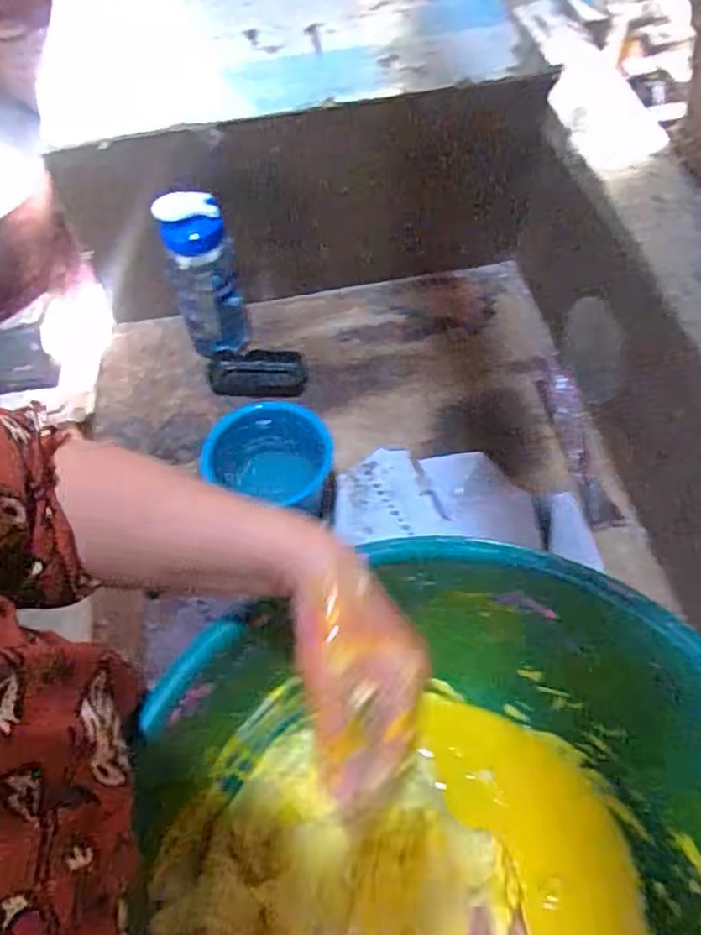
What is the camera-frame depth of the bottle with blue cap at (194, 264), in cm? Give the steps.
Opposite edges: (182, 191), (230, 354)
Actual size parallel to the image plane: about 19.0 cm
Size in the image = sqrt((230 - 182)^2 + (354 - 191)^2) = 170 px
Focal length: about 660 px
Depth = focal length * actual size / size in the image = 660 * 19.0 / 170 = 73.8 cm
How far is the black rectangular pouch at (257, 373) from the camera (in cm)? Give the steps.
Opposite edges: (206, 373), (308, 373)
Actual size parallel to the image plane: about 12.3 cm
Size in the image = 308 - 206 = 102 px
Depth = focal length * actual size / size in the image = 660 * 12.3 / 102 = 79.6 cm
